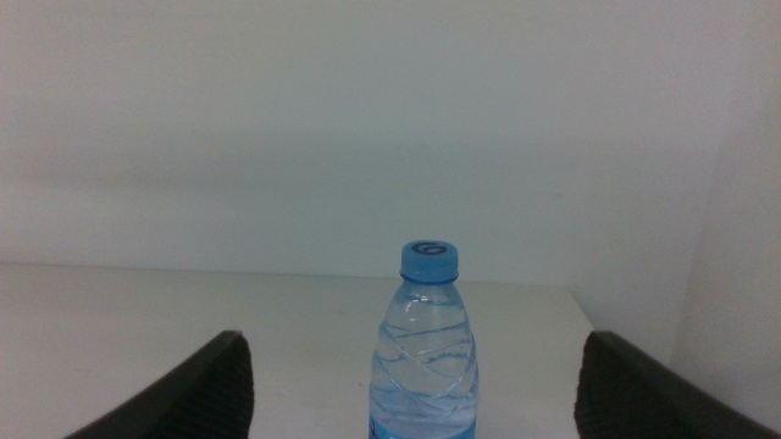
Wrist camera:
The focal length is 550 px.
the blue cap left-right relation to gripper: Right.
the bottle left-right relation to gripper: Right.
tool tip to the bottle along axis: 15.3 cm.
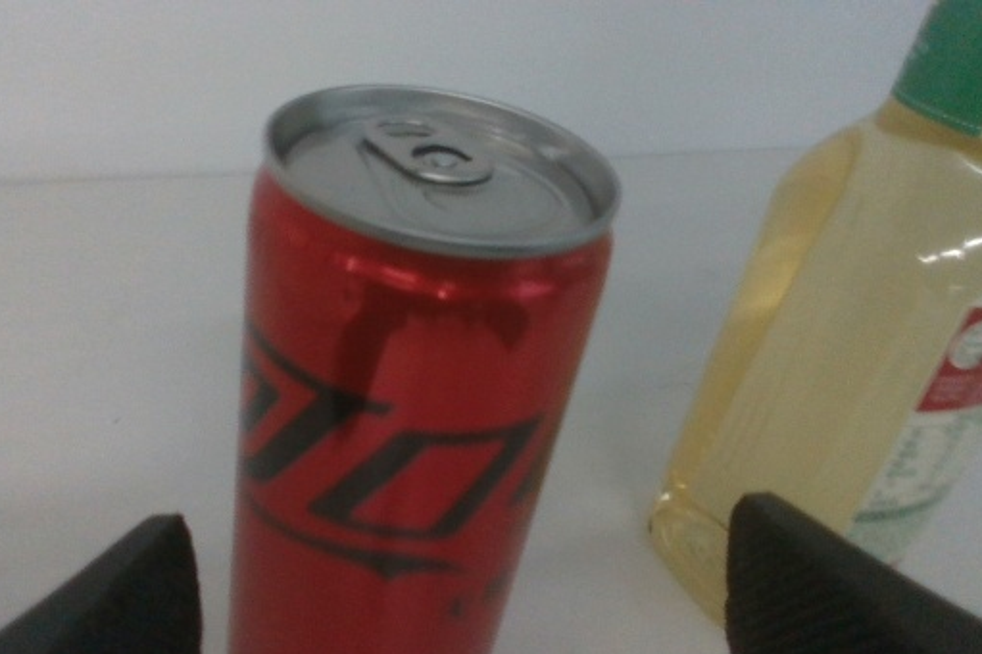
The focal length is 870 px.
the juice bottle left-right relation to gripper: Right.
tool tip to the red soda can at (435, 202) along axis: 5.1 cm.
